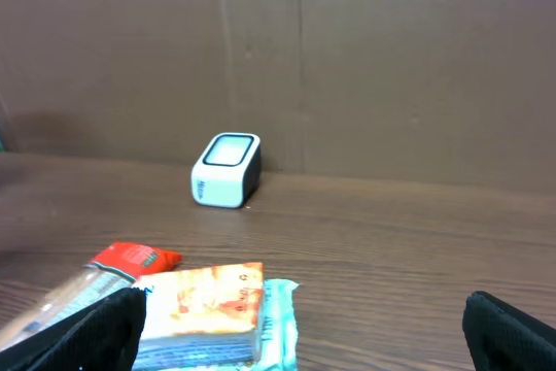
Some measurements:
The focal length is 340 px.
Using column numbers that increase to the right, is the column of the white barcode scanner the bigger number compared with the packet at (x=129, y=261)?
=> yes
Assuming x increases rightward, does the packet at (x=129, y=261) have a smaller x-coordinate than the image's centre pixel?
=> yes
